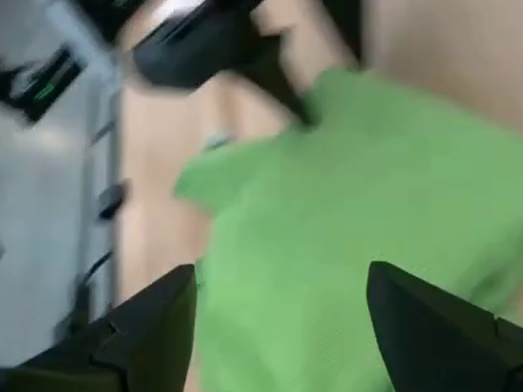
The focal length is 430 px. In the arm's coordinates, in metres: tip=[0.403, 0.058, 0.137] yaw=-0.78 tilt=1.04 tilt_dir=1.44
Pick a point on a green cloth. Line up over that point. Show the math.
Green cloth: pixel (414, 188)
Where the gripper would land: (478, 331)
Offset right in the image ≈ -0.017 m
Offset up in the image ≈ 0.079 m
Image right, in the arm's axes = (cos(yaw), sin(yaw)) = (cos(-0.78), sin(-0.78)) = (0.711, -0.703)
Image up, in the arm's axes = (-sin(yaw), cos(yaw)) = (0.703, 0.711)
Move = offset right · image right + offset up · image up = -0.017 · (0.711, -0.703) + 0.079 · (0.703, 0.711) = (0.043, 0.068) m
Goal = tip + move = (0.403, 0.058) + (0.043, 0.068) = (0.446, 0.126) m
Distance to move = √(0.043² + 0.068²) = 0.080 m
Lined up to begin with (within 0.02 m)? 0.080 ≥ 0.02, so no
